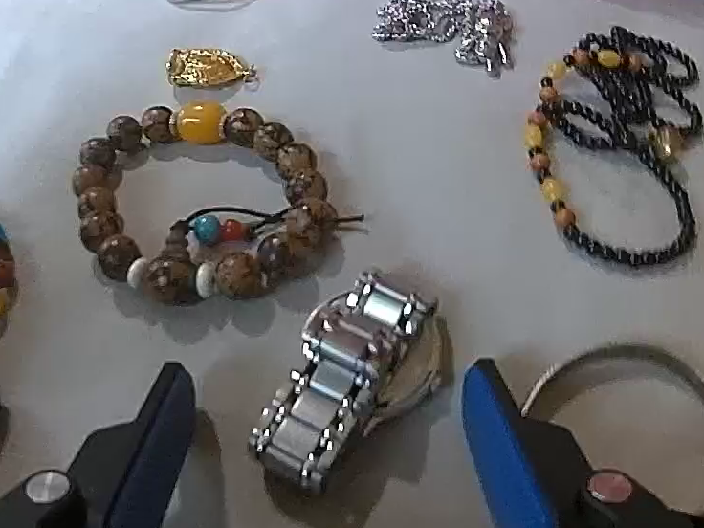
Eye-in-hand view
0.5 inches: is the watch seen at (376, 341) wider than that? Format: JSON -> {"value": true}
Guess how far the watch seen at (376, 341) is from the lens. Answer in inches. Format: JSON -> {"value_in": 4.5}
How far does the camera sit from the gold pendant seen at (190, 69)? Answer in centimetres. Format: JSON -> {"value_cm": 19.1}
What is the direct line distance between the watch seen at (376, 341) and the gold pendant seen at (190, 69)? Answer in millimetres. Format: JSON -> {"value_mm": 122}
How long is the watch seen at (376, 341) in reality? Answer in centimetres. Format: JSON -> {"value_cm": 4.8}
